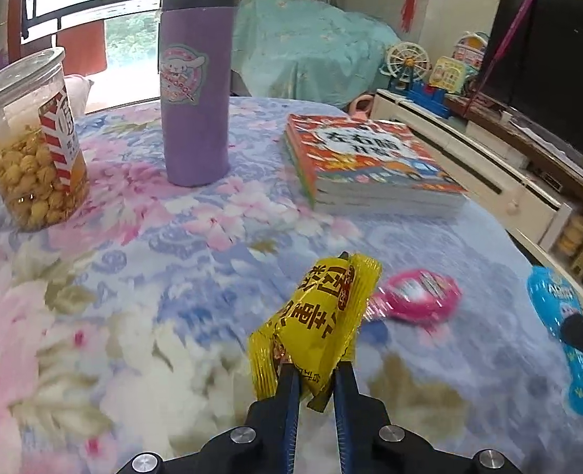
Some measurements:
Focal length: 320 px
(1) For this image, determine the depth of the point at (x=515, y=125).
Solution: 1.153 m
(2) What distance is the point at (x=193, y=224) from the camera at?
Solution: 0.268 m
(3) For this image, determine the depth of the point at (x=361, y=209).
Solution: 0.298 m
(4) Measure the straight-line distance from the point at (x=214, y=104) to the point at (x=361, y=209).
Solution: 0.166 m
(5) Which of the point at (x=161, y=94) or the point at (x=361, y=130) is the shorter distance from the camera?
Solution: the point at (x=161, y=94)
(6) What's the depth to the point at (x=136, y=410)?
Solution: 0.141 m
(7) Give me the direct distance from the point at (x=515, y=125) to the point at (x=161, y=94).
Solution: 1.462 m
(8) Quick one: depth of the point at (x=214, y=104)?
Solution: 0.277 m
